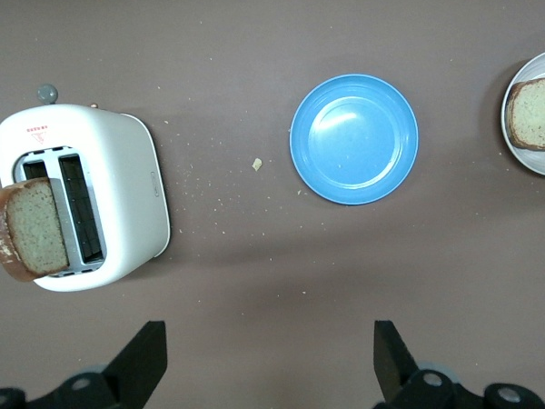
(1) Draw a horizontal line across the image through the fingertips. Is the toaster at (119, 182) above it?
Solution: yes
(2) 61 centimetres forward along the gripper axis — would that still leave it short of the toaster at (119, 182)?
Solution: no
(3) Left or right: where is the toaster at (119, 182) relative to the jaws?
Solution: left
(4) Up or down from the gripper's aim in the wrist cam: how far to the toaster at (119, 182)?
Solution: 5.4 centimetres up
